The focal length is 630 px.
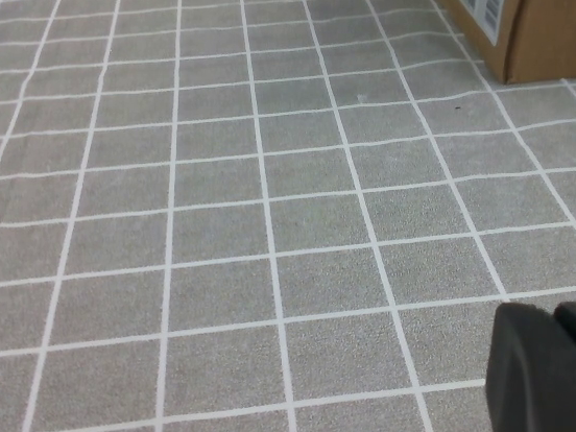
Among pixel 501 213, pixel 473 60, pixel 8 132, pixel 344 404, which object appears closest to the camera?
pixel 344 404

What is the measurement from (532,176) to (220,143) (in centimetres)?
16.9

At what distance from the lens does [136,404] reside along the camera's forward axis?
238mm

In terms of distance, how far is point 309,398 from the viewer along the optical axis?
0.236m

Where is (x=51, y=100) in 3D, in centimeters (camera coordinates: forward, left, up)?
(39.9, 14.6, 7.1)

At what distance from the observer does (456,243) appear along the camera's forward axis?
0.293 m

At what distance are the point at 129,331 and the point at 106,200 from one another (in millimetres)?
88

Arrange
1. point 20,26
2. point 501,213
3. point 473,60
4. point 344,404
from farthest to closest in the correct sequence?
point 20,26
point 473,60
point 501,213
point 344,404

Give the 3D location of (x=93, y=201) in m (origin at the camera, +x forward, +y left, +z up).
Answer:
(0.326, 0.099, 0.007)

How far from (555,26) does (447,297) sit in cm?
19.4

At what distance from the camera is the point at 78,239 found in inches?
12.03

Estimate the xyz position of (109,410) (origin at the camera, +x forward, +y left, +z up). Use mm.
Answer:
(236, 66, -72)

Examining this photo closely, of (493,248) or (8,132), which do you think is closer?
(493,248)

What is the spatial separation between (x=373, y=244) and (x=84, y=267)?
0.436ft

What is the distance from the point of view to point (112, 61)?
1.426 ft

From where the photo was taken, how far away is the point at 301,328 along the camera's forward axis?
260 mm

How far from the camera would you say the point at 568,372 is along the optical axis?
0.277 ft

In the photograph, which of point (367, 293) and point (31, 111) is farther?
point (31, 111)

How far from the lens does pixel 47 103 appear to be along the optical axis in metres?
0.397

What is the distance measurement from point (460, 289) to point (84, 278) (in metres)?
0.166

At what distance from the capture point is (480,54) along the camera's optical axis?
41.3 centimetres

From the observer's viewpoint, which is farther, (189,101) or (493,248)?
(189,101)

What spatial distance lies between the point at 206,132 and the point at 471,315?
0.186 metres
